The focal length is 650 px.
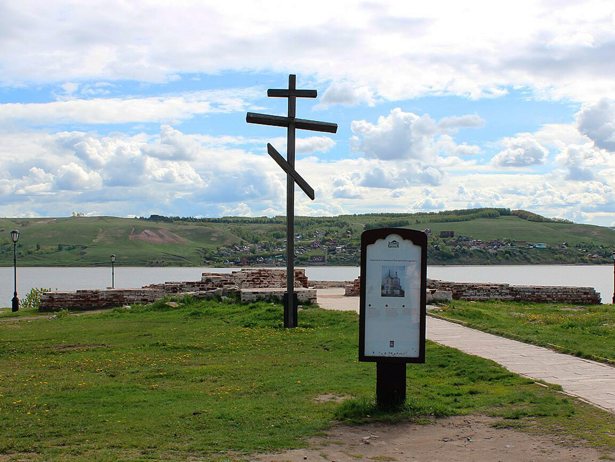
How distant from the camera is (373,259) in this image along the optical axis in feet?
23.7

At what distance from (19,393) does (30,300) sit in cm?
2091

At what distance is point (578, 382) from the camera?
7.98m

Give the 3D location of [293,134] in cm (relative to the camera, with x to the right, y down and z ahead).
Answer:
(-31, -214, 1434)

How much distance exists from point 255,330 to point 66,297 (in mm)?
10064

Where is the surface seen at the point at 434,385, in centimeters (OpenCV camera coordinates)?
(161, 196, 822)

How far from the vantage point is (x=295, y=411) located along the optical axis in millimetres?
7065

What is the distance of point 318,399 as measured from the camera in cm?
766

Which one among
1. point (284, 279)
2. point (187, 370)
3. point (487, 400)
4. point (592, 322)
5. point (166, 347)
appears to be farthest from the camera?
point (284, 279)

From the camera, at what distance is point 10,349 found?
12086 mm

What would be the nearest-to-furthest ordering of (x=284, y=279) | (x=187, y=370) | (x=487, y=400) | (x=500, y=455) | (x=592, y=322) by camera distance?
(x=500, y=455) < (x=487, y=400) < (x=187, y=370) < (x=592, y=322) < (x=284, y=279)

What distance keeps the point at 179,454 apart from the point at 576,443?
345 cm

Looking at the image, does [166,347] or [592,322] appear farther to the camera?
[592,322]

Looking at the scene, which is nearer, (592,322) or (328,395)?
(328,395)

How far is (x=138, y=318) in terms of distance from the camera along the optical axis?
17158mm

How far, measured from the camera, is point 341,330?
13538 mm

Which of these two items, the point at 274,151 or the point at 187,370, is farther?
the point at 274,151

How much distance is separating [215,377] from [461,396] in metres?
3.46

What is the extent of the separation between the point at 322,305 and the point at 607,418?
44.0 feet

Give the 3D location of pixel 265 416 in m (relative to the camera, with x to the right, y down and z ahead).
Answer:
(-0.44, 1.94, 6.82)

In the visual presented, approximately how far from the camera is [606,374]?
8477 mm

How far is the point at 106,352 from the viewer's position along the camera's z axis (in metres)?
11.7

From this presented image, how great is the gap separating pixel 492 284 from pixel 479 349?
12.7 meters
